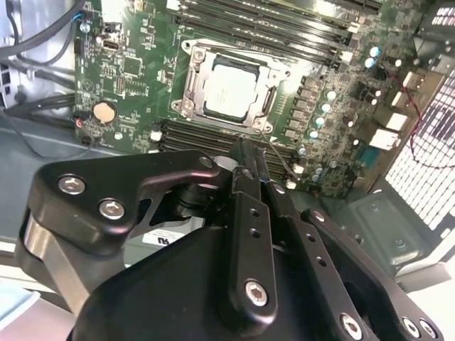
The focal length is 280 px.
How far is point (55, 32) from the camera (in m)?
0.202
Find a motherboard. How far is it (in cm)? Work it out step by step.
Position in the image: (296, 77)
Endpoints: (76, 98), (408, 98)
Span in pixels = 408 - 76 = 332 px
True span ≈ 31.5 cm
Depth = focal length × true span / span in pixels = 280 × 31.5 / 332 = 26.6 cm
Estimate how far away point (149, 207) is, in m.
0.094
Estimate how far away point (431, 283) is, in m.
0.187
